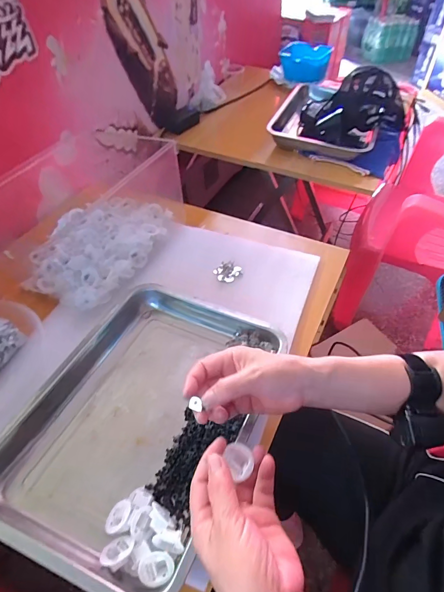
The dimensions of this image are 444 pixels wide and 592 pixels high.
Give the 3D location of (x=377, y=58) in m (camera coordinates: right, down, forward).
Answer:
(1.031, -1.489, 2.311)

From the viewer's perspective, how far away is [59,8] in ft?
2.281

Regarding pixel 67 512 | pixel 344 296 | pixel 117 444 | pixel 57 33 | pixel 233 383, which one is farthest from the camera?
pixel 344 296

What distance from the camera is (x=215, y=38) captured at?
1117mm

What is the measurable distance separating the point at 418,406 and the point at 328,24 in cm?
157.3

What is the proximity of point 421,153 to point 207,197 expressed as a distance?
81.6cm

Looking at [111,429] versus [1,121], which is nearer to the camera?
[111,429]

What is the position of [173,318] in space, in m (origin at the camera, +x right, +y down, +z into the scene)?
(-0.077, 0.047, 0.559)

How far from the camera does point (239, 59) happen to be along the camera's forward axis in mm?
1458

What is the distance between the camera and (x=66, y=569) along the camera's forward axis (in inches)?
11.65

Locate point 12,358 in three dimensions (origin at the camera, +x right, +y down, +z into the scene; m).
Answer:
(-0.304, 0.102, 0.512)

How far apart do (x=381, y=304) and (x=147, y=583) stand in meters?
1.183

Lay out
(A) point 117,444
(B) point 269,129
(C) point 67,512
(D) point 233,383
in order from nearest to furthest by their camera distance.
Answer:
1. (D) point 233,383
2. (C) point 67,512
3. (A) point 117,444
4. (B) point 269,129

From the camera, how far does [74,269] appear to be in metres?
0.601

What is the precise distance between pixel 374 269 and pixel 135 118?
0.795 meters

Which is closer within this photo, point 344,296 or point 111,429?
point 111,429

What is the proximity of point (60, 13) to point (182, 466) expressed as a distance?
793 mm

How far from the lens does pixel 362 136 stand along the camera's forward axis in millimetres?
1004

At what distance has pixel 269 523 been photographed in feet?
0.870

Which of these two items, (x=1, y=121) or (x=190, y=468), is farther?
(x=1, y=121)

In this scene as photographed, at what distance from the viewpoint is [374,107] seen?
39.79 inches

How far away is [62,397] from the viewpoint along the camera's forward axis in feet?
1.545

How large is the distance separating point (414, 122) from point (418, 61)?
1255 millimetres
